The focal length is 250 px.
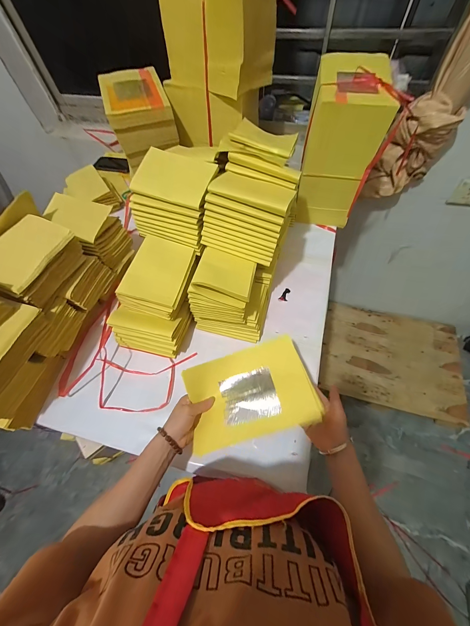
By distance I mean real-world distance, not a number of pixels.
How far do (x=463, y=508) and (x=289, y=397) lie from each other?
4.593 feet

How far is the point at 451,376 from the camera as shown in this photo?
1.345 meters

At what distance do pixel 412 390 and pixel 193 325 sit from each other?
132.0 cm

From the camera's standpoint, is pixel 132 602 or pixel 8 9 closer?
pixel 132 602

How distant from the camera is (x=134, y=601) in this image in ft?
0.583

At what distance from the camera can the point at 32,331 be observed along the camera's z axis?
0.483m

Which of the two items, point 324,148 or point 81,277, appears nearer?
point 81,277

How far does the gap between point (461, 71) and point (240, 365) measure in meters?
0.860

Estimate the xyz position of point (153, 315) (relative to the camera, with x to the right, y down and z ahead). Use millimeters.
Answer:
(-180, 7, 548)

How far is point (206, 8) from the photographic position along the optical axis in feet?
1.834

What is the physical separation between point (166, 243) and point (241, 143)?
33.5 centimetres

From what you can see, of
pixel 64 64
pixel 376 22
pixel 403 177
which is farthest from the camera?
pixel 376 22

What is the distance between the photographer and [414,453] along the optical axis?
1.260 m

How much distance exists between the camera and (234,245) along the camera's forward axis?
554 millimetres

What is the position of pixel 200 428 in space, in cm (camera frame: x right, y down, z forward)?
(-6.3, 21.3, 45.9)

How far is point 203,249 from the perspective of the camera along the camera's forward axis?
58.7 cm

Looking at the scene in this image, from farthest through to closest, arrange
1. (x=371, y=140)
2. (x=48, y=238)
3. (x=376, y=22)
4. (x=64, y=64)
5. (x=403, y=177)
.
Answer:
(x=376, y=22) → (x=64, y=64) → (x=403, y=177) → (x=371, y=140) → (x=48, y=238)

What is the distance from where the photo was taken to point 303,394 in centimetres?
45.0

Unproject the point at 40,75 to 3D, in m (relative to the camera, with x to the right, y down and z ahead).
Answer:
(-0.826, -1.011, 1.062)

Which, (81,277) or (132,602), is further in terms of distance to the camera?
(81,277)

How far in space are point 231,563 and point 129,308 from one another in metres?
0.474

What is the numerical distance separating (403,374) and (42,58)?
223.6 cm

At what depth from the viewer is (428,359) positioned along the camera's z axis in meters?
1.394
